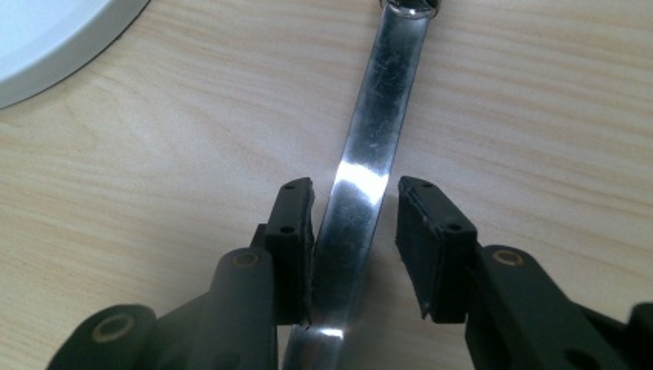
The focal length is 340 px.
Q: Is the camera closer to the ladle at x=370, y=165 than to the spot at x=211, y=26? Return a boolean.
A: True
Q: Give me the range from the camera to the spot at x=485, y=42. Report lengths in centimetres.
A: About 13.0 centimetres.
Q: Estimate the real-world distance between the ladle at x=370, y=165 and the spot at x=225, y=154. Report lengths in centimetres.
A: About 5.9 centimetres.
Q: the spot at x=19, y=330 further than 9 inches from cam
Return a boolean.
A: False
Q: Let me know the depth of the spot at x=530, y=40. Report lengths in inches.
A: About 5.1 inches.
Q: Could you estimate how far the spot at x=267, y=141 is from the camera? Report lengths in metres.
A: About 0.127 metres.
